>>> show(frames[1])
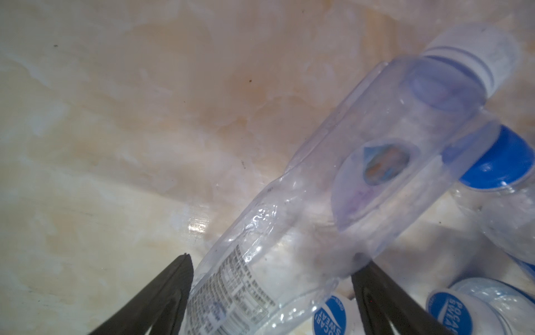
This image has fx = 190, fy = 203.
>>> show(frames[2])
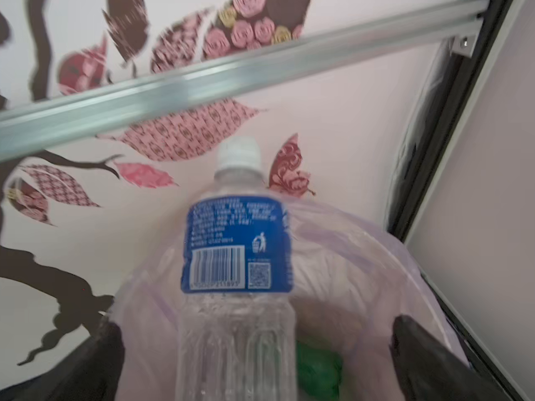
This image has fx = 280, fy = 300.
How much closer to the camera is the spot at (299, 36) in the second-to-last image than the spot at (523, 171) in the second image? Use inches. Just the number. 10.6
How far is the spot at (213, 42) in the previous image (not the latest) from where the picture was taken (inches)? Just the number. 3.8
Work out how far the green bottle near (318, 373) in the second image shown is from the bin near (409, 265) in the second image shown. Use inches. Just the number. 10.3
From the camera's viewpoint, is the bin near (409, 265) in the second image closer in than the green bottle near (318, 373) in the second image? yes
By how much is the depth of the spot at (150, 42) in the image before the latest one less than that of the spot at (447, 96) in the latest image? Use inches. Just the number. 12.0
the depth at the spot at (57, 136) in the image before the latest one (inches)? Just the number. 4.0
